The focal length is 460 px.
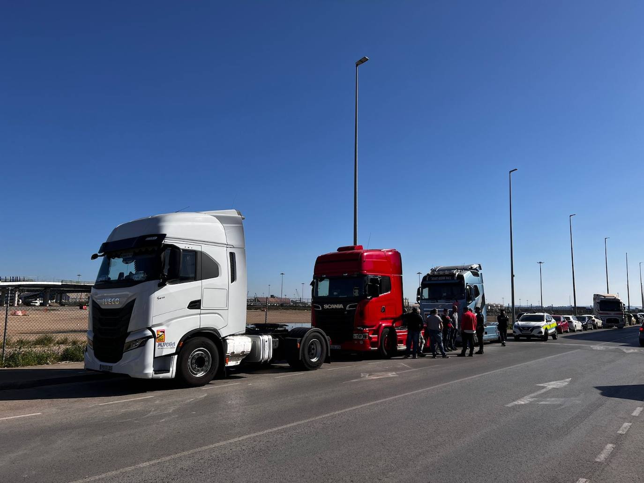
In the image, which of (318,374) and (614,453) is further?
(318,374)

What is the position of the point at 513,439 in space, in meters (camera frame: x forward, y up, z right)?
(5.67, -2.46, 2.38)

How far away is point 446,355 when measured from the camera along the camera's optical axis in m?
16.4

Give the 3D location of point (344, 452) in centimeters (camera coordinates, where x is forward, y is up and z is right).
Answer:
(509, -236, 25)

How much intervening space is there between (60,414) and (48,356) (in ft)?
21.1

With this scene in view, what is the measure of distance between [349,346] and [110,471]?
9.83m

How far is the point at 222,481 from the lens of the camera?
421cm

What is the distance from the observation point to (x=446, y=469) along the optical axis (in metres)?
4.56

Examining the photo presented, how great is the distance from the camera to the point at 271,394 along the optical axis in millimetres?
8648

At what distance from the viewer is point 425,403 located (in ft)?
25.5

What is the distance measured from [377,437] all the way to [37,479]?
366 centimetres

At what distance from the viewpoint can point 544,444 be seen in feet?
17.9

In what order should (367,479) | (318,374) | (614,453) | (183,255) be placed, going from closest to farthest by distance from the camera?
(367,479) → (614,453) → (183,255) → (318,374)

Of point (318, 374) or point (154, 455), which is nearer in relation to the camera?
point (154, 455)

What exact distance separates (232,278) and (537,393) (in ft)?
21.8

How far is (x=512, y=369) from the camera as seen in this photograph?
1237 cm

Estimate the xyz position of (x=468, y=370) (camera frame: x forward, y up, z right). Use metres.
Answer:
(12.13, -3.43, 3.89)

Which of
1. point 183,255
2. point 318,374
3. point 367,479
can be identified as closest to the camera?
point 367,479

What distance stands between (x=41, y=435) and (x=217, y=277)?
14.8 feet

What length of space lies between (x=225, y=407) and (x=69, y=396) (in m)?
3.39

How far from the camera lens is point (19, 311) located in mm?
52531

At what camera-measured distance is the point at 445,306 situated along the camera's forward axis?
19.8 metres

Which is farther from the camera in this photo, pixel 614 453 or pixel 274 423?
pixel 274 423
